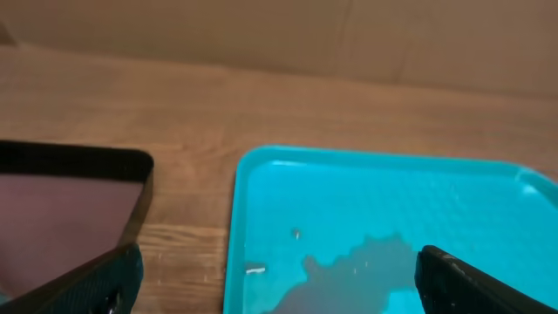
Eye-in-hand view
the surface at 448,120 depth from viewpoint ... 49.4 cm
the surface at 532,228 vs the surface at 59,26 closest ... The surface at 532,228
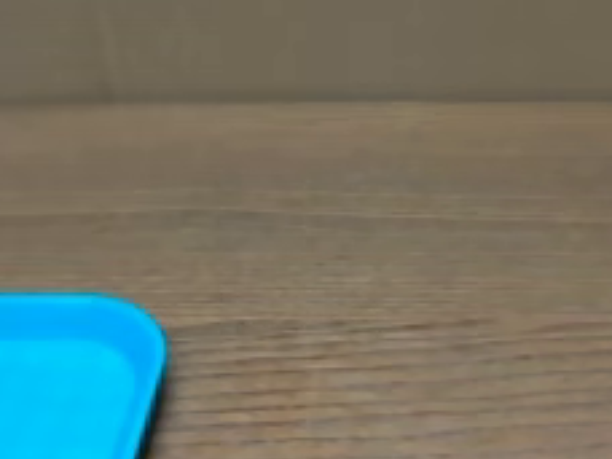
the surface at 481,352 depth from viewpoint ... 38.3 cm
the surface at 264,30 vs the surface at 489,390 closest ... The surface at 489,390
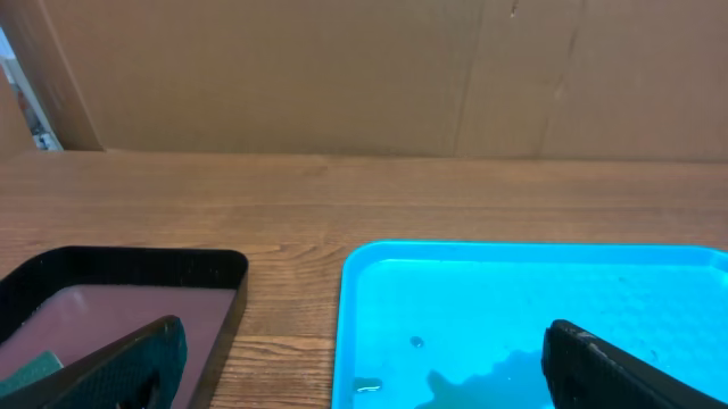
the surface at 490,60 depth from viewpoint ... 53.6 cm
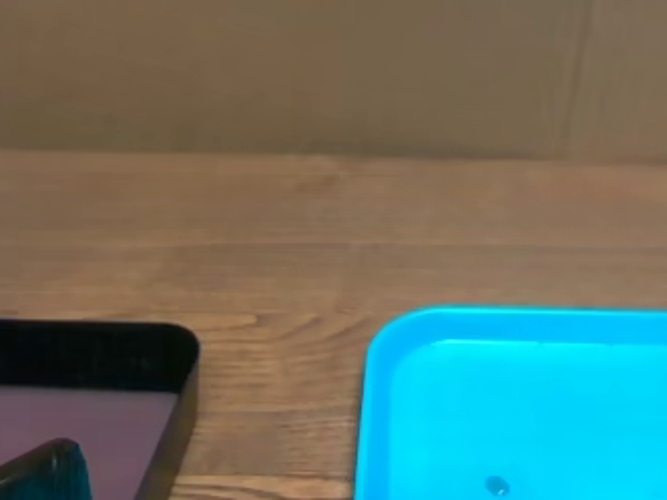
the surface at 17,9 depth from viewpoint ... 62.1 cm
